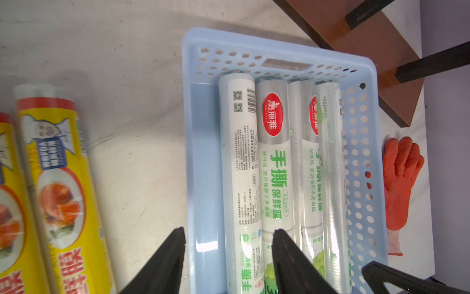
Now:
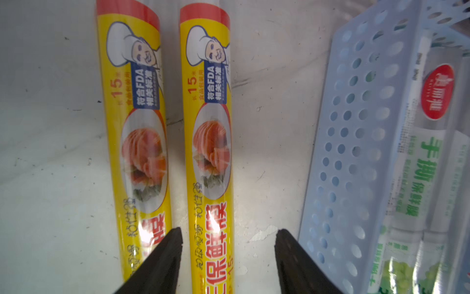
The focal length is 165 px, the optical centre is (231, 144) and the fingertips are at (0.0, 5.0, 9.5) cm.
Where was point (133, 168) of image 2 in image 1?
out of view
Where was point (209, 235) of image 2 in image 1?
[65, 280]
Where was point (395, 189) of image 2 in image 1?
[248, 200]
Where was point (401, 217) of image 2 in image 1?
[271, 221]
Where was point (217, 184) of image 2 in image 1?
[66, 234]
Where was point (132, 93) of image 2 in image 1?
out of view
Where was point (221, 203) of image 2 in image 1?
[74, 249]
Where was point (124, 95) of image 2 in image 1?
out of view
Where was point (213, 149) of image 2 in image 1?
[56, 206]
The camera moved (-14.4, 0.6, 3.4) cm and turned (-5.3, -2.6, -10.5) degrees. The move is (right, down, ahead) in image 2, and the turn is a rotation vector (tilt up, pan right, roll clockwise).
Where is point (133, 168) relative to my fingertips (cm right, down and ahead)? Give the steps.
In image 1: out of view, so can't triangulate
Depth by eye ≈ 11.2 cm
Right of the camera = (x − centre x) × depth ÷ focal length = (133 − 231) × 11.2 ÷ 165 = -6.7 cm
Down from the camera = (y − centre y) × depth ÷ focal length = (168 − 144) × 11.2 ÷ 165 = 1.6 cm
From the fingertips = (right, down, depth) − fingertips = (-6.7, 1.6, 11.2) − (0.0, 5.0, 9.5) = (-6.7, -3.4, 1.7) cm
Would closing now pinch that exact spot? no
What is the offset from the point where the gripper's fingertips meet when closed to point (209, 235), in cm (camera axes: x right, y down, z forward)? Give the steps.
In image 1: (65, 280)
Lens distortion: small
With the camera's turn undone = (65, 280) rotated by (5.3, 2.6, 10.5) degrees = (70, 223)
Shift in x = 70 − 209 = -139 px
Pixels from centre = 70 − 231 = -161 px
Depth = (focal length × move right − pixels from centre × move ahead) ÷ shift = (165 × (-14.4) − (-161) × 3.4) ÷ (-139) = (-2376 − (-547.4)) ÷ (-139) = -1828.6 ÷ (-139) = 13.2 cm
Right of the camera ≈ -1.8 cm
Down from the camera ≈ 6.8 cm
From the fingertips = (right, down, depth) − fingertips = (-1.8, 6.8, 13.2) − (0.0, 5.0, 9.5) = (-1.8, 1.8, 3.7) cm
Would closing now pinch that exact spot? no
